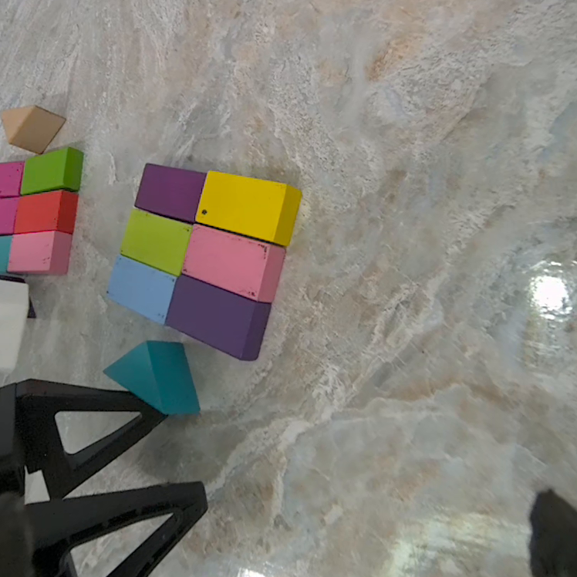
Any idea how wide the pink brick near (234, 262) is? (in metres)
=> My estimate is 0.029 m.
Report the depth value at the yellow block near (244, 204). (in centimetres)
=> It's 29.0 cm away.
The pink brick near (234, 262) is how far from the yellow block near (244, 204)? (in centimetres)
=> Roughly 3.1 cm.
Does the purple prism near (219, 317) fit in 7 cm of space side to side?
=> Yep
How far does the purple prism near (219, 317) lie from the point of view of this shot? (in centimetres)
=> Its depth is about 28.5 cm.
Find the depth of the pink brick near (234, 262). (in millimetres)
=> Its depth is about 286 mm.
